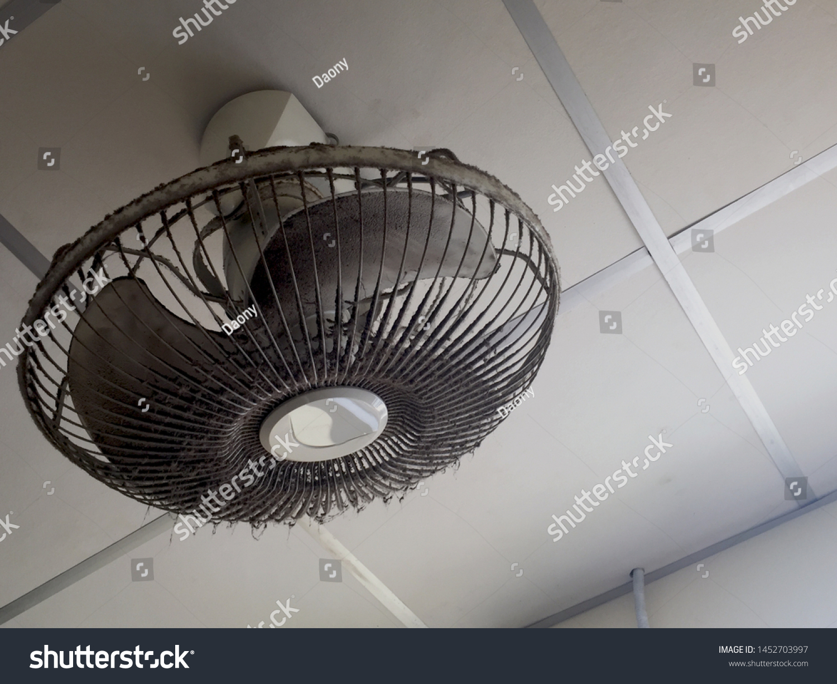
Could you check which is nearer to the camera, the point at 4,245 or the fan blade at 373,234?
the fan blade at 373,234
How far from the camera would you say the white hub cap is?
roughly 1.19 m
At what distance from the camera does the point at 802,317 appear?
roughly 1.70 m
Let me know the depth of the point at 44,109.
roughly 1.38 m
Say whether the point at 592,226 is located less than 0.6 m from the camera that shot this. Yes or no?
no
